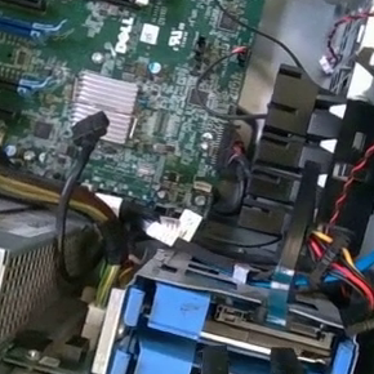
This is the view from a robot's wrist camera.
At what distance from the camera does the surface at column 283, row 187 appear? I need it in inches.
approx. 11.8 in
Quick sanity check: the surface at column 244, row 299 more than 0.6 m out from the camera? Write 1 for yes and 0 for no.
0
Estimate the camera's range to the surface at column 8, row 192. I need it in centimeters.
approx. 30.8 cm
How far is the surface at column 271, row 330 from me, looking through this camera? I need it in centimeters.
approx. 24.3 cm
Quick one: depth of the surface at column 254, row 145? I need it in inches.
approx. 14.8 in
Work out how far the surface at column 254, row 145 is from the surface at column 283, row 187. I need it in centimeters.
approx. 8.3 cm
